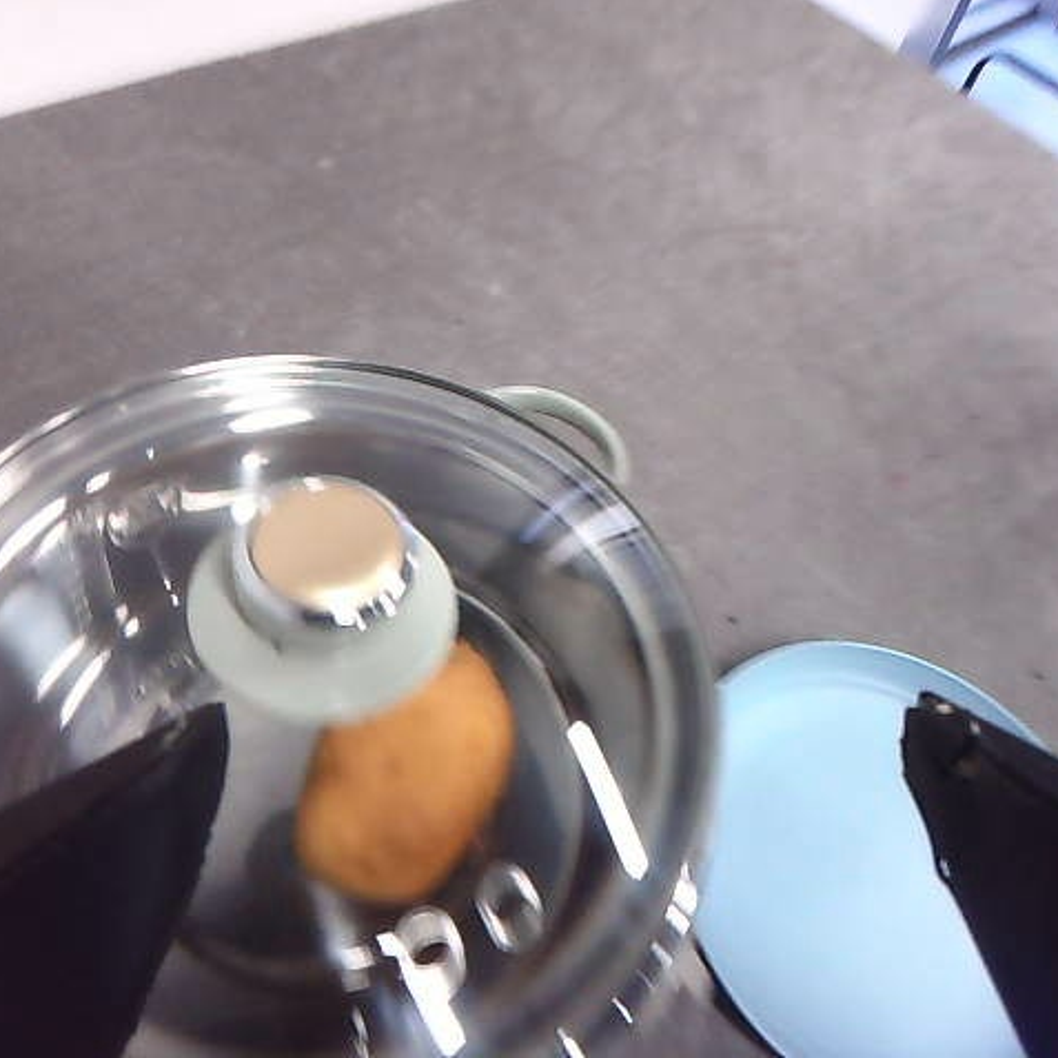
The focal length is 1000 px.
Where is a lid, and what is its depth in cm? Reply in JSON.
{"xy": [45, 626], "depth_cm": 32.4}
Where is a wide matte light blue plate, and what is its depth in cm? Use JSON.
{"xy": [837, 941], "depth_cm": 41.7}
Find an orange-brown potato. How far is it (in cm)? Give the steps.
Pixel: (404, 786)
Opposite edges: (303, 861), (514, 722)
Size in the image = sqrt((514 - 303)**2 + (861 - 722)**2) = 253 px
True size ~ 8.0 cm
Distance = focal length * true size / size in the image = 1000 * 8.0 / 253 = 31.6 cm
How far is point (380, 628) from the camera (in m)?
0.266
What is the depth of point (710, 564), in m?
0.531
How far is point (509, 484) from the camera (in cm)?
38.3
